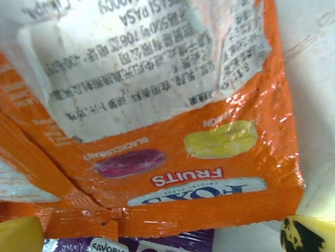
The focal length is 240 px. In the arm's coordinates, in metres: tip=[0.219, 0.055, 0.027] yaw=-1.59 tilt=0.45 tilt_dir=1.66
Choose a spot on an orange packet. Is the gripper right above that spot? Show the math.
Orange packet: pixel (210, 149)
Where the gripper would land: (161, 228)
Offset right in the picture ≈ 0.016 m
Offset up in the picture ≈ 0.040 m
Picture right, in the arm's axes = (cos(yaw), sin(yaw)) = (cos(-1.59), sin(-1.59)) = (-0.019, -1.000)
Picture up, in the arm's axes = (-sin(yaw), cos(yaw)) = (1.000, -0.019)
Move = offset right × picture right + offset up × picture up = 0.016 × (-0.019, -1.000) + 0.040 × (1.000, -0.019) = (0.040, -0.017) m
New position = tip + move = (0.219, 0.055) + (0.040, -0.017) = (0.259, 0.038) m
Length of the move = √(0.040² + (-0.017)²) = 0.043 m
Lined up (within 0.02 m)? 0.043 ≥ 0.02, so no
